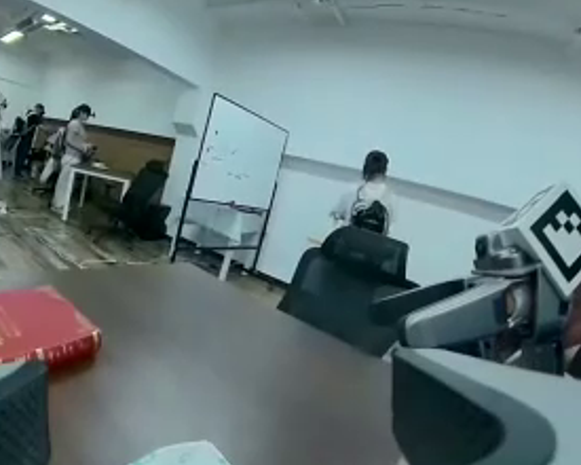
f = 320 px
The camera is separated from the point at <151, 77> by 4.224 meters.
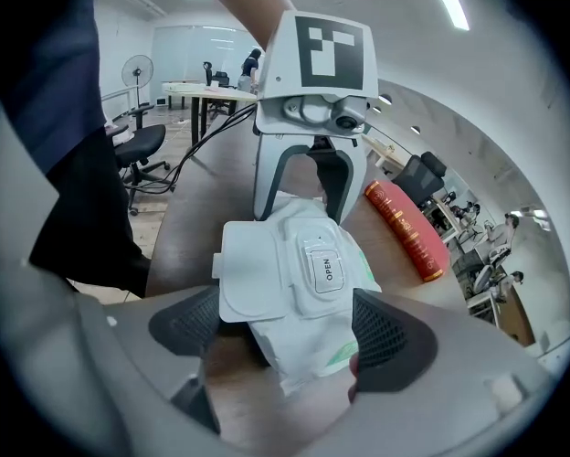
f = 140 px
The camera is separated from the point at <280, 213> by 0.154 meters.
